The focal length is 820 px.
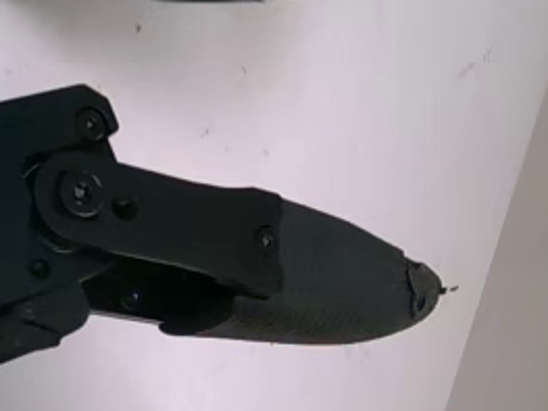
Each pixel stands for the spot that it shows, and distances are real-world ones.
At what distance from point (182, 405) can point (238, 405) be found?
0.052 meters

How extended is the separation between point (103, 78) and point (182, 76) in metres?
0.046

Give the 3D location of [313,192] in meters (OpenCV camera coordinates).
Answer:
(0.018, -0.005, 0.418)

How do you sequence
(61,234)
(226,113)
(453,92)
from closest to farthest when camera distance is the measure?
(61,234), (226,113), (453,92)

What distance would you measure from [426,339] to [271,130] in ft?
1.142

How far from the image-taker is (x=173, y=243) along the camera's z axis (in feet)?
0.305

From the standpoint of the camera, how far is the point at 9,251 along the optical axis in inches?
3.15

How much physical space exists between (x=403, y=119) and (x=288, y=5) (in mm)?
177

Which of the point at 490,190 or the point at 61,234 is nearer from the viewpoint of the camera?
the point at 61,234

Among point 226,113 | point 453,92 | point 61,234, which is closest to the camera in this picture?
point 61,234

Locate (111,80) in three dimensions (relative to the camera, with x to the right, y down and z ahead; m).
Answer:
(-0.052, -0.040, 0.263)

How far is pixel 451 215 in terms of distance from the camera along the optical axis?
0.652 m

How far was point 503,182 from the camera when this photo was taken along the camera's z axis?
0.798 meters

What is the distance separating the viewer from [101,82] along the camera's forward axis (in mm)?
259

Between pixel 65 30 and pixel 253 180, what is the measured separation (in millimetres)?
132

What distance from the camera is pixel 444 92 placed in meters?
0.595

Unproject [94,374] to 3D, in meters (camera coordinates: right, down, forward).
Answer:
(-0.062, 0.059, 0.277)

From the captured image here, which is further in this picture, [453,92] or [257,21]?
[453,92]

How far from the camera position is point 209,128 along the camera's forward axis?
1.051ft

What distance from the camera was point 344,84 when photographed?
1.429 feet

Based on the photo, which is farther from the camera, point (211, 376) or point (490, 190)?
point (490, 190)

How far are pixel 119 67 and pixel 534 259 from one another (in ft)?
2.641

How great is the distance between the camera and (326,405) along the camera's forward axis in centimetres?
48.7
